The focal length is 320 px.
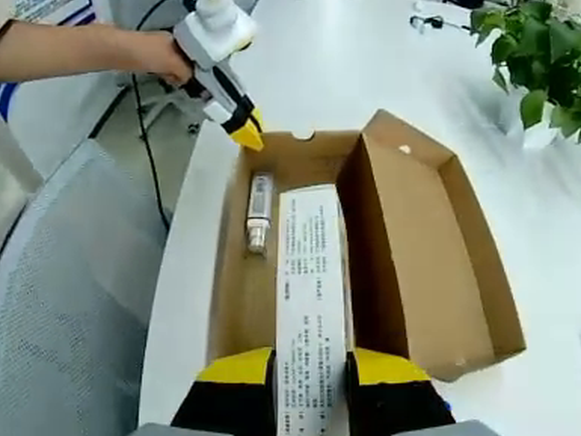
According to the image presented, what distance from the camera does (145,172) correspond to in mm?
1618

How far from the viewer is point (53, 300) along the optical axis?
26.8 cm

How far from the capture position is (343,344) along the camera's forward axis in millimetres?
110

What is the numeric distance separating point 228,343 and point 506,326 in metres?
0.29

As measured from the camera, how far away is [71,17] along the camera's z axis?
1.29 m

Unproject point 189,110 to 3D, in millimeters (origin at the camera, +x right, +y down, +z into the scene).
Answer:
(-661, -686, 1906)

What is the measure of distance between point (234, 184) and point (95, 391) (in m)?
0.30

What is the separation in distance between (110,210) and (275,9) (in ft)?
3.48

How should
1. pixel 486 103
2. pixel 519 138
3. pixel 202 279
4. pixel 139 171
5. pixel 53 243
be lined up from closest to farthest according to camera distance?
pixel 53 243 < pixel 202 279 < pixel 519 138 < pixel 486 103 < pixel 139 171

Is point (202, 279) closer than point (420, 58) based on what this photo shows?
Yes

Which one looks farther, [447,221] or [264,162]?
[264,162]

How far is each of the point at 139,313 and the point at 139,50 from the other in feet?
1.02

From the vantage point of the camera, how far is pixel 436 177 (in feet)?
1.41

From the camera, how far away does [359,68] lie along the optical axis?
0.69m

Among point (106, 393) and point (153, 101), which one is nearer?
point (106, 393)

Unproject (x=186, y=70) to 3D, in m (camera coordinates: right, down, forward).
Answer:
(-0.117, -0.161, 0.310)

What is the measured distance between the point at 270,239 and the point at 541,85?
0.51 m

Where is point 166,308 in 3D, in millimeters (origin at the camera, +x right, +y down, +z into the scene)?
(-148, 108, 349)

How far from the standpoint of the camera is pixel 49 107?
1339mm

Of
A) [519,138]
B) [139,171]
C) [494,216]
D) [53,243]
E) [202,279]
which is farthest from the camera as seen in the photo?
[139,171]

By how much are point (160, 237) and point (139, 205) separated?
5.4cm

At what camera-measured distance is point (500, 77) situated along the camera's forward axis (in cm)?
46.4

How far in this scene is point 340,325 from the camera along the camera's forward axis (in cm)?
11.4
